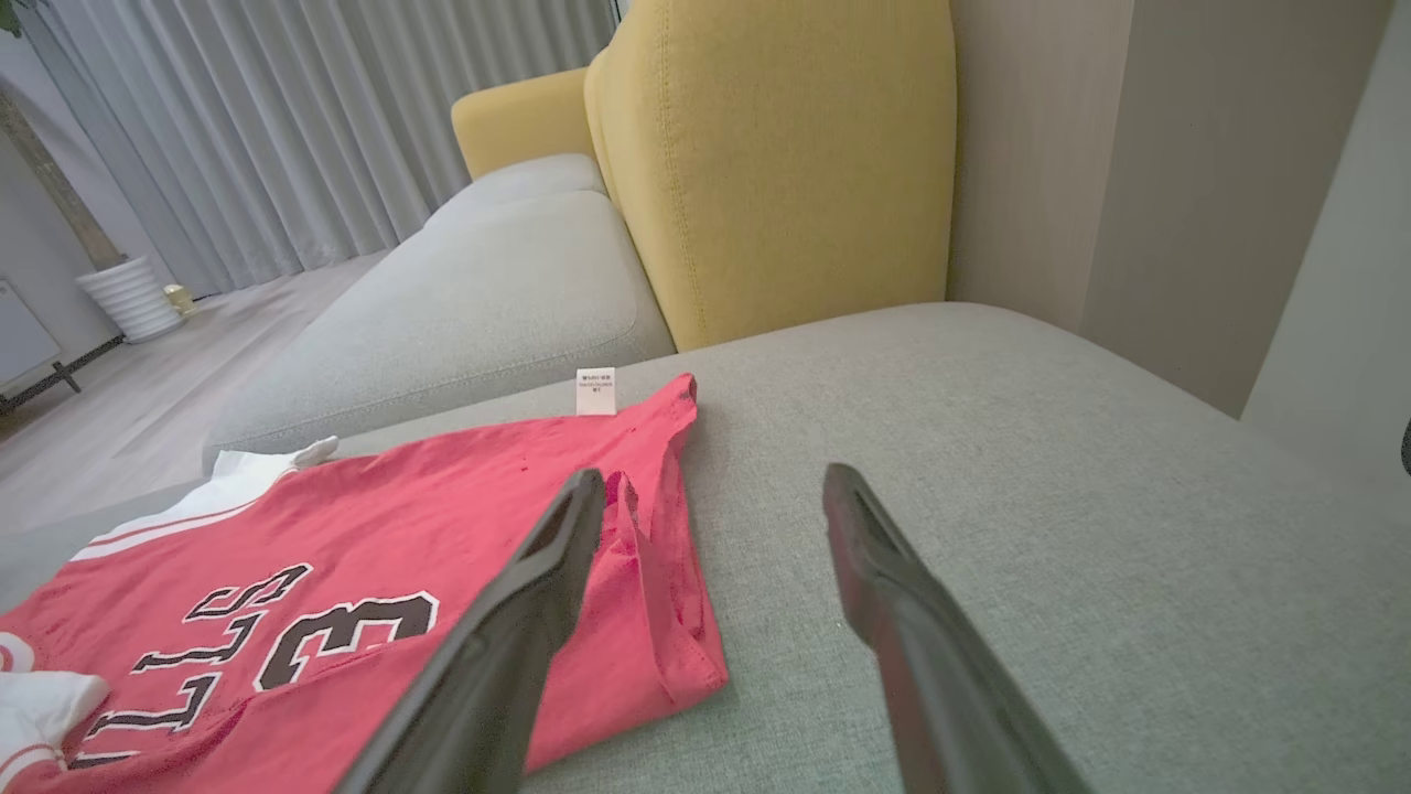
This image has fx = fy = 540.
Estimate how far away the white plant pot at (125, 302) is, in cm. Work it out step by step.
Real size ≈ 27.2 cm
Edge pixels: (108, 314), (157, 283)
Apparent size = √((157 - 108)² + (314 - 283)²) = 58 px
Distance = focal length · real size / apparent size = 540 · 27.2 / 58 = 253.2 cm
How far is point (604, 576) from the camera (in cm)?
21.1
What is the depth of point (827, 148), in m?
0.490
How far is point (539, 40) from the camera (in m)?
3.042
